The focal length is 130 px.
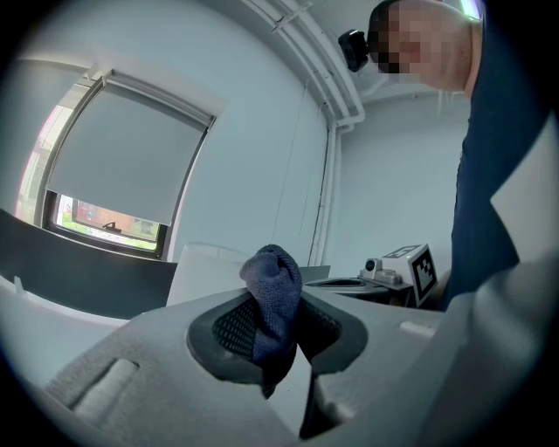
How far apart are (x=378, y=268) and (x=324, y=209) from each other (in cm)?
107.6

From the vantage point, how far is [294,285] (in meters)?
0.089

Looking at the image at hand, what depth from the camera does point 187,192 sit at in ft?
1.472

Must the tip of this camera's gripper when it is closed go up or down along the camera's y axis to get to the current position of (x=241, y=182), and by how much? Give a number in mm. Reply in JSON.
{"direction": "up", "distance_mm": 251}

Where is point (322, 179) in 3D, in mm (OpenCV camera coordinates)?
(449, -448, 1291)

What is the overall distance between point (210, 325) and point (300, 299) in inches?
2.46

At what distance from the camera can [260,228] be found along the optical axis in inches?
29.22

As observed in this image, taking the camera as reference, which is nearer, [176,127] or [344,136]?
[176,127]

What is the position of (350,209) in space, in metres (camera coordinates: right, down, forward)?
(0.750, -0.133, 1.285)

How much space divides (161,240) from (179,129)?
59.6 cm

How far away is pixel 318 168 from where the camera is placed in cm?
121.9

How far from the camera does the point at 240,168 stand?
0.614 metres

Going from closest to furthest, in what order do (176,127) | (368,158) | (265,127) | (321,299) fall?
(321,299), (176,127), (265,127), (368,158)

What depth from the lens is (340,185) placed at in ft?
4.628

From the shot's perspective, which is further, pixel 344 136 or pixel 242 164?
pixel 344 136

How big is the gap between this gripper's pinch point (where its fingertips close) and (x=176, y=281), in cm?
14.8

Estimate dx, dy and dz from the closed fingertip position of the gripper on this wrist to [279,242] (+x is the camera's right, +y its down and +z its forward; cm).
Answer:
(-0.4, 7.9, 76.1)

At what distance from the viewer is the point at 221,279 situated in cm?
14.9

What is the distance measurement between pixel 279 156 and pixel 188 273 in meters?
0.842

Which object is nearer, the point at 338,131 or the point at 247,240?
the point at 247,240

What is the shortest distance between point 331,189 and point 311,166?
320 millimetres

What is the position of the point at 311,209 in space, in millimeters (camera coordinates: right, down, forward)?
(285, -120, 1150)

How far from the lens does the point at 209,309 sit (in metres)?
0.064

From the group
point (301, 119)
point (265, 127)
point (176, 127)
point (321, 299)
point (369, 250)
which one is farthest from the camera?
point (369, 250)

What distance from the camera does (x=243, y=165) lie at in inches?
24.58

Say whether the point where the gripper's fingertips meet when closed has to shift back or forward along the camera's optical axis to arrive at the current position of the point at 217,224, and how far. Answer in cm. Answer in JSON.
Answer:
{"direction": "forward", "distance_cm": 44.4}

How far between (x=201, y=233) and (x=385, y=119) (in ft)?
7.547
